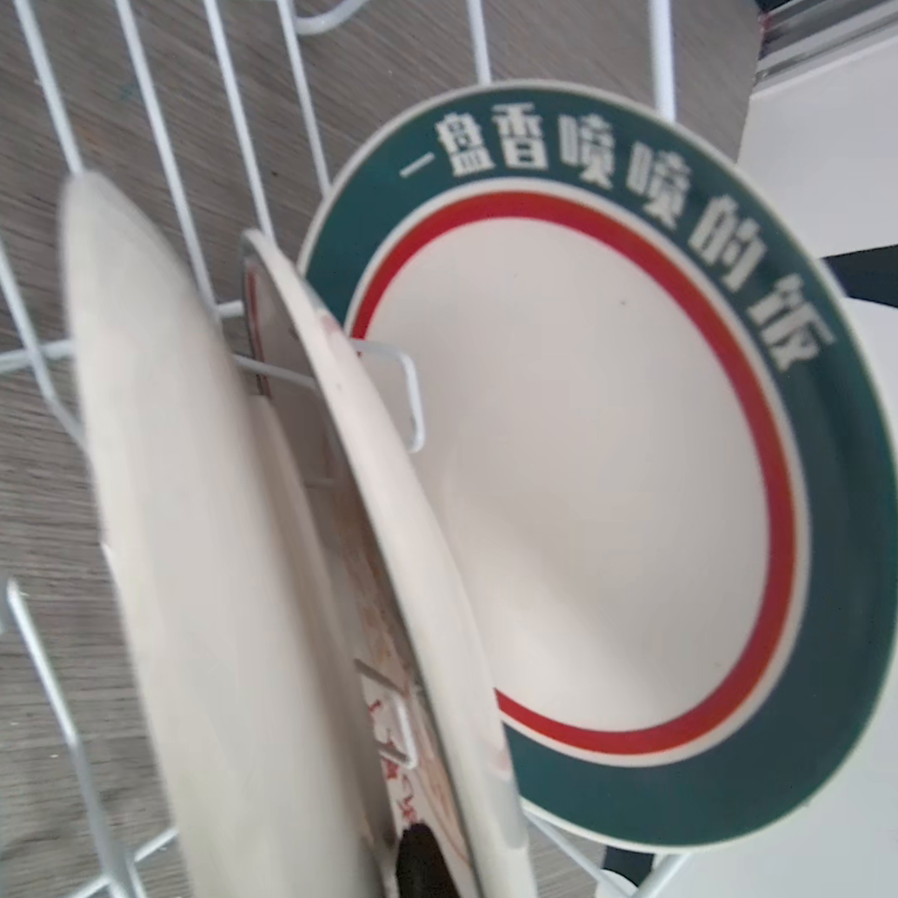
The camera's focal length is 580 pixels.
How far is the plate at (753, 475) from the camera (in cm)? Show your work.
True span ≈ 14.7 cm
Edges: (487, 87), (793, 807)
Span in the image = sqrt((793 - 487)^2 + (807 - 87)^2) = 782 px
Distance from the camera = focal length * true span / span in the image = 580 * 14.7 / 782 = 10.9 cm
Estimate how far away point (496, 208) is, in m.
0.130
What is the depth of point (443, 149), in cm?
12.8
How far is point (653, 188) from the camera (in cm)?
11.2
